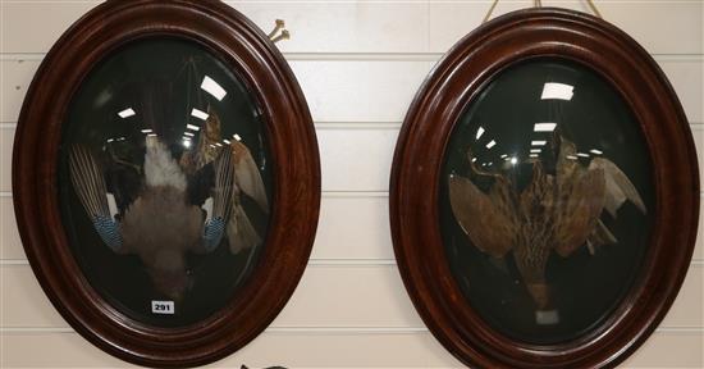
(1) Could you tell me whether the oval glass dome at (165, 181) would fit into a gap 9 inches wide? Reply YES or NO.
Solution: NO
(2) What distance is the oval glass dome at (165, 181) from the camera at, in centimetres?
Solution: Approximately 148.7 centimetres.
